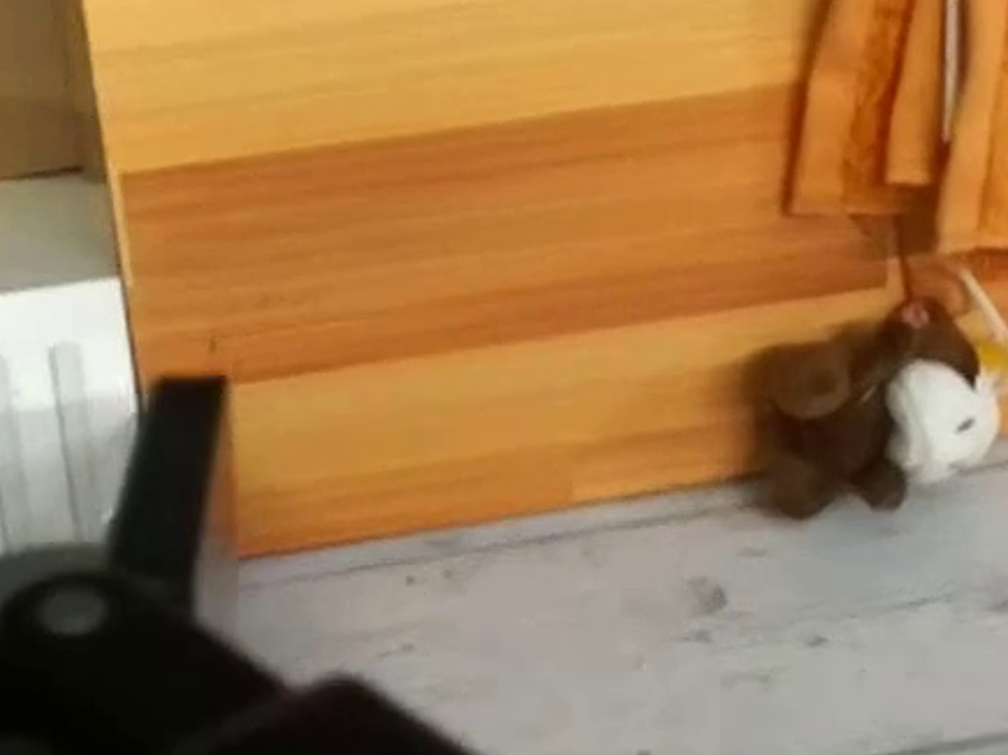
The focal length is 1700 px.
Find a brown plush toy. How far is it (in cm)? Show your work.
Pixel: (821, 380)
Endpoints: (859, 333), (878, 508)
Apparent size = √((878 - 859)² + (508 - 333)²) = 176 px
Actual size ≈ 4.6 cm
Distance from the camera = focal length · actual size / apparent size = 1700 · 4.6 / 176 = 44.4 cm
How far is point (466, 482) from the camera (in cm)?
45.2
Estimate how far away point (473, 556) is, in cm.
44.2
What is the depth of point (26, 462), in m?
0.43
